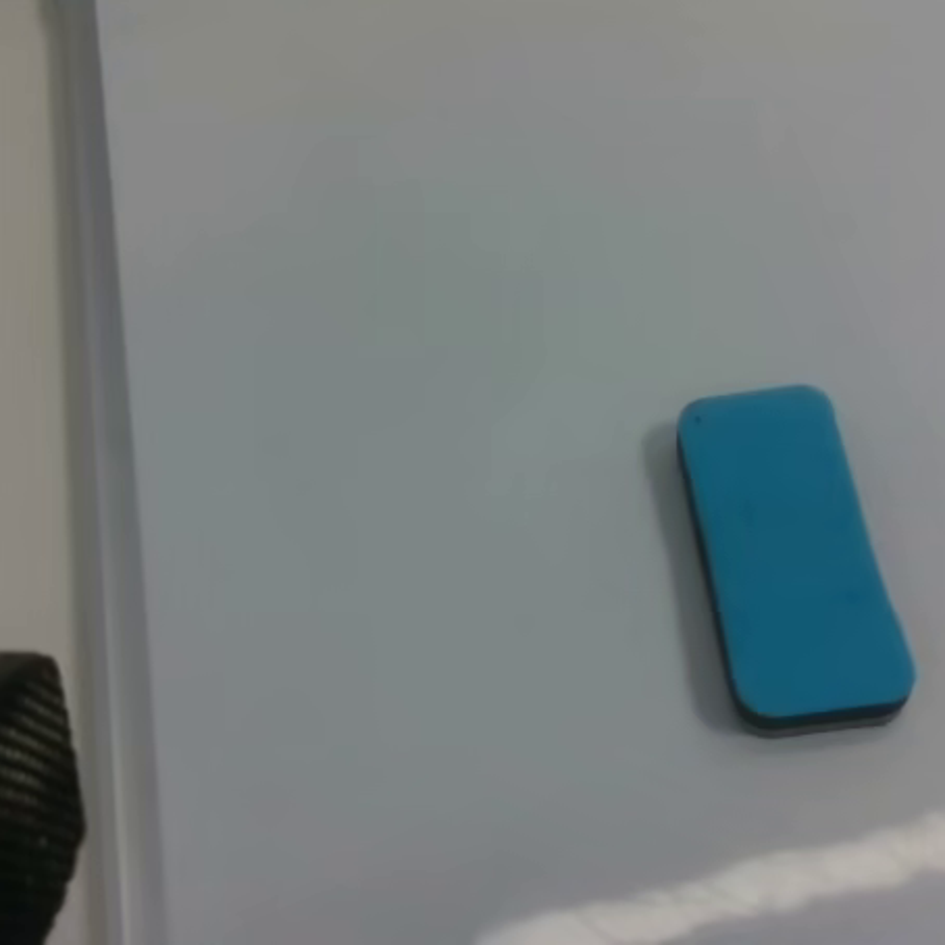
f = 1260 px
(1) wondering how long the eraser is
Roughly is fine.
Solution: Best guess, 11 cm.
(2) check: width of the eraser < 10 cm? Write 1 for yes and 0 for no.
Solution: 1
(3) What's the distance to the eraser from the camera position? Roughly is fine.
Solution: Looks like 39 cm.
